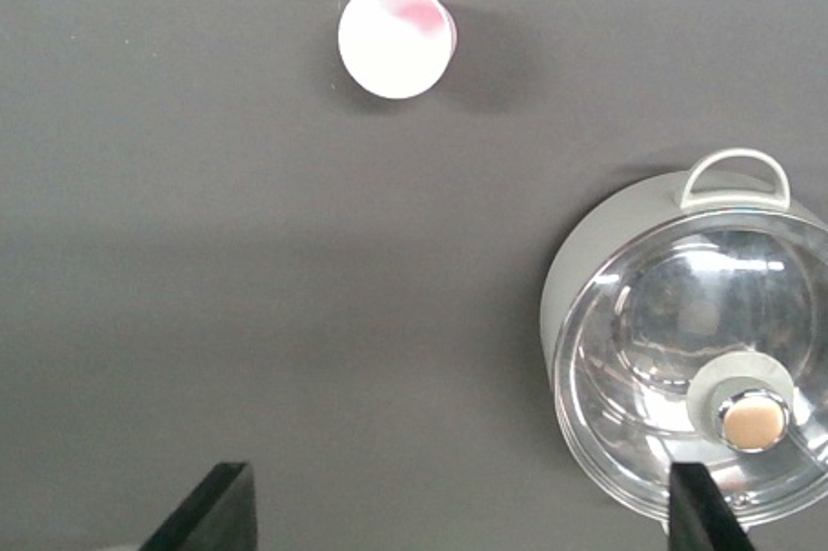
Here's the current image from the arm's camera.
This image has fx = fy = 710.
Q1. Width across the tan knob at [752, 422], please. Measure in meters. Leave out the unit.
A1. 0.039

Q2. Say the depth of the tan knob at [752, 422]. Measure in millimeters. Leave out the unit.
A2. 423

